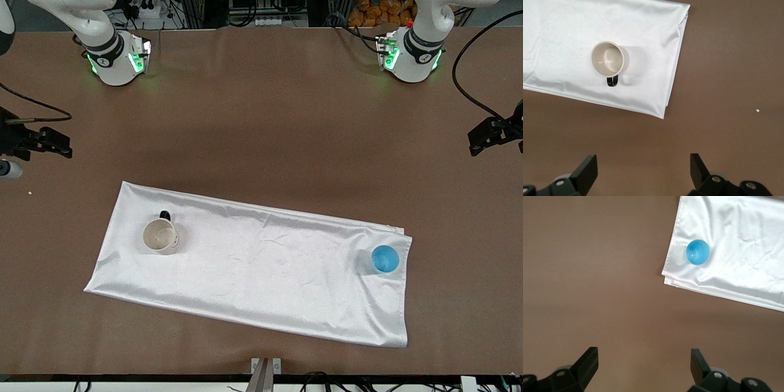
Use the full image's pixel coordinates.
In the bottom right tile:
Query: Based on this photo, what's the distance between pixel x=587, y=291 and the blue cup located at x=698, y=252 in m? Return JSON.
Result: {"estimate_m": 0.419}
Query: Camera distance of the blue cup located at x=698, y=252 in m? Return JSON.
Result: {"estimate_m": 0.493}
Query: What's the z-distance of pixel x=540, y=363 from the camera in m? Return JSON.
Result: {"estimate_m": 0.647}
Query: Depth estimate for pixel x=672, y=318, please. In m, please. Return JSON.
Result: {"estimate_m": 0.594}
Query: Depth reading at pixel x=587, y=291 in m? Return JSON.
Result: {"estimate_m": 0.593}
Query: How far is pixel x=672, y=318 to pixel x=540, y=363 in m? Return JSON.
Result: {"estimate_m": 0.576}
